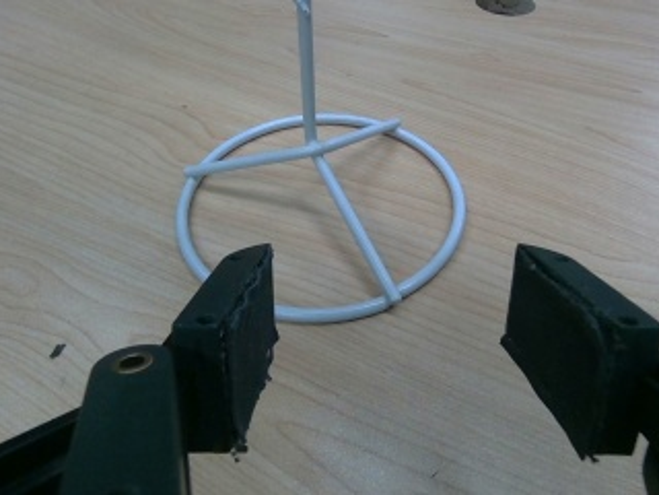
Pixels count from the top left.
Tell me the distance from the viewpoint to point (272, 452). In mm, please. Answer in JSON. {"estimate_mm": 146}
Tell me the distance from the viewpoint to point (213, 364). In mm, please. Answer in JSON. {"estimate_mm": 71}
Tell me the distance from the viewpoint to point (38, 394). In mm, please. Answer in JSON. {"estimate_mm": 163}
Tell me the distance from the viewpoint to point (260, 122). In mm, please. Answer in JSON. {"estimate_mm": 265}
